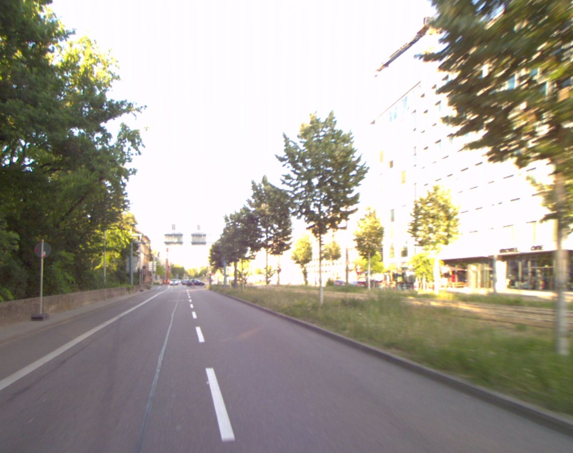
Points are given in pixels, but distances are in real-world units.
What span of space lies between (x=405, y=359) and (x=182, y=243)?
4396cm

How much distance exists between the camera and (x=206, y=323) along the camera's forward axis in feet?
46.2

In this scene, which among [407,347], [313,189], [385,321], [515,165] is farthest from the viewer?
[313,189]

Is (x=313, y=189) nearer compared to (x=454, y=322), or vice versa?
(x=454, y=322)

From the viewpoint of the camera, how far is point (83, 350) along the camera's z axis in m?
8.96

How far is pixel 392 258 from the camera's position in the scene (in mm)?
80952

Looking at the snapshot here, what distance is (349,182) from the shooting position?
52.0ft

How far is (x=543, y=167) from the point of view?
6337mm

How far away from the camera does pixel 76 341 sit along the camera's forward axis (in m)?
10.3

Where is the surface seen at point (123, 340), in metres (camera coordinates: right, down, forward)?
(-4.47, 3.09, 10.50)

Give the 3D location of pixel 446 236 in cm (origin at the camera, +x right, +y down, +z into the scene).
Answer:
(985, 80, 2781)

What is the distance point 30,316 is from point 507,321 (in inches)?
629

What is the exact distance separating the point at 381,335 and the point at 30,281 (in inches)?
609

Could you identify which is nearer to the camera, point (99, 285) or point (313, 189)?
point (313, 189)

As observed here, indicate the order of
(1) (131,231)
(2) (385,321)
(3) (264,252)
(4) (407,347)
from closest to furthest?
(4) (407,347)
(2) (385,321)
(3) (264,252)
(1) (131,231)

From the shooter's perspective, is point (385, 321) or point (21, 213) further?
point (21, 213)

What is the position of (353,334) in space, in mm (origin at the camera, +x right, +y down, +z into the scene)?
(1502, 2532, 9647)

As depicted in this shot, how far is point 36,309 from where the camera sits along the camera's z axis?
14.2 metres

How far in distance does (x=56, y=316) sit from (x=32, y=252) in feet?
10.1

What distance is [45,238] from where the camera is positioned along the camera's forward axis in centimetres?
1800

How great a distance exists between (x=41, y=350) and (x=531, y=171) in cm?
1049

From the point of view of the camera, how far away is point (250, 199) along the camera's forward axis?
2569 centimetres

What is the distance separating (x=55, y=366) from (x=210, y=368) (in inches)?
124
